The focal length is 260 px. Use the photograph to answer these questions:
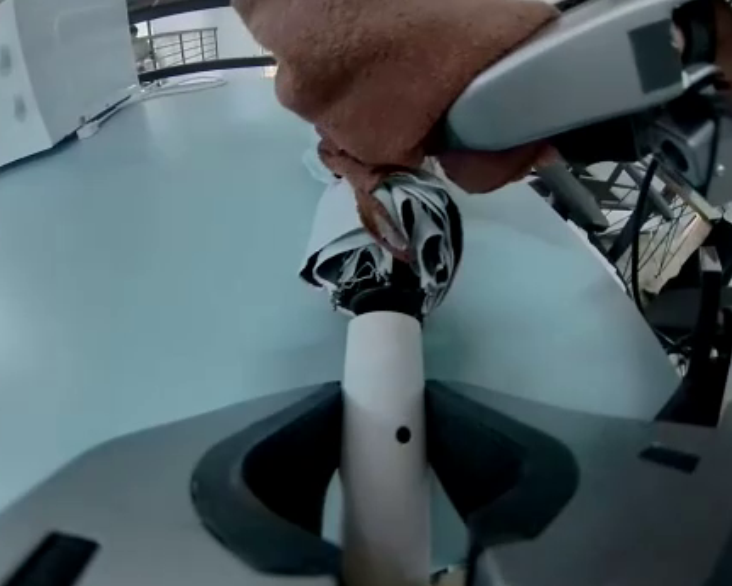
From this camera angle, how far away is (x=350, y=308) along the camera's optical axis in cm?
11.1

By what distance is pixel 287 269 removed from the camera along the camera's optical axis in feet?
0.51

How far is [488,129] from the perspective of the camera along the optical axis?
0.06 metres

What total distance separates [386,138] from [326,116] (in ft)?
0.07

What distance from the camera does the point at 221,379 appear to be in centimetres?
11.4

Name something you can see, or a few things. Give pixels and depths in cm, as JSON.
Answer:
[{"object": "white handle", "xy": [388, 376], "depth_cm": 9.5}, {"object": "cloth", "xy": [384, 36], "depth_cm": 5.2}]

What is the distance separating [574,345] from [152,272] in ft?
0.92

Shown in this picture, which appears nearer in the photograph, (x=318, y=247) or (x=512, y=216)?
(x=318, y=247)

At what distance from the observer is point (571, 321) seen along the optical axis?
0.15 metres

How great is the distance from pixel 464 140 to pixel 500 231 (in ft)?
0.52

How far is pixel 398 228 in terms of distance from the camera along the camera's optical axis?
98mm

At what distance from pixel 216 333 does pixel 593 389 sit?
8.63 inches

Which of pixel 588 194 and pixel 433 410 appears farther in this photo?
pixel 588 194

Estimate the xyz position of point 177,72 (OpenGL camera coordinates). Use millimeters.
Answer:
(-561, 605, -481)

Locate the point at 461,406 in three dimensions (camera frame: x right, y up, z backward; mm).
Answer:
(30, -37, -78)

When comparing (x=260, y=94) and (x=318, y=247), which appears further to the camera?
(x=260, y=94)

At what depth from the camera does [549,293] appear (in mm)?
165

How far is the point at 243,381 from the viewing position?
11.5cm
